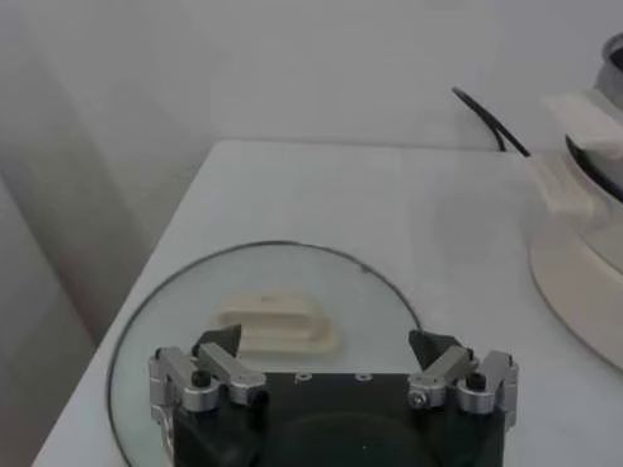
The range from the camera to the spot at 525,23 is 53.0 cm.
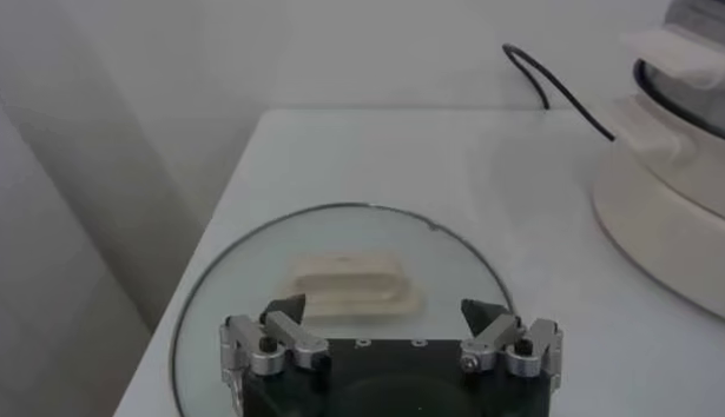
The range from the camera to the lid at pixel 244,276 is 35.8 cm.
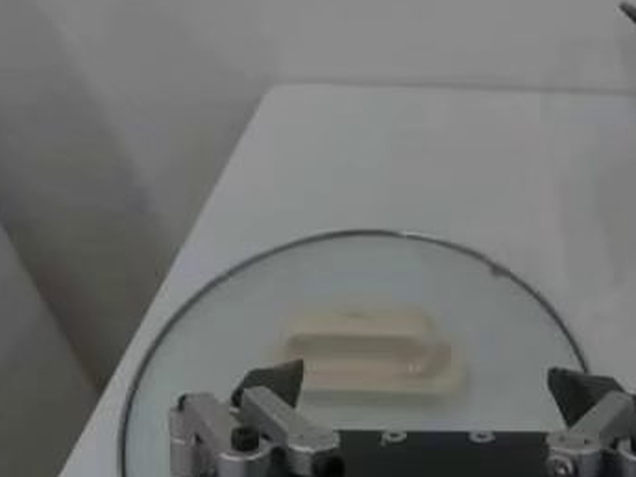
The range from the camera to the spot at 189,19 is 64.7 cm.
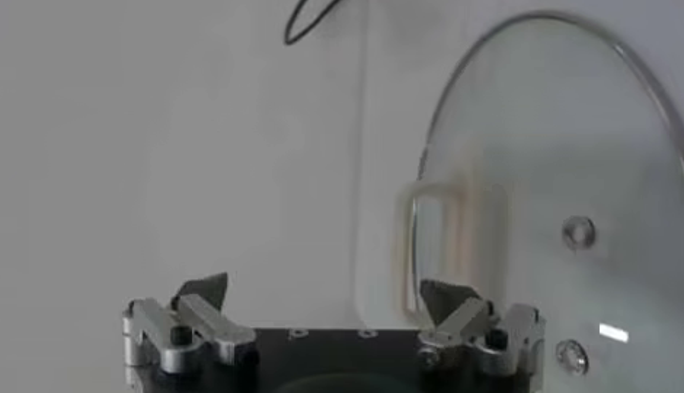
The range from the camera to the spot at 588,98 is 23.3 cm.
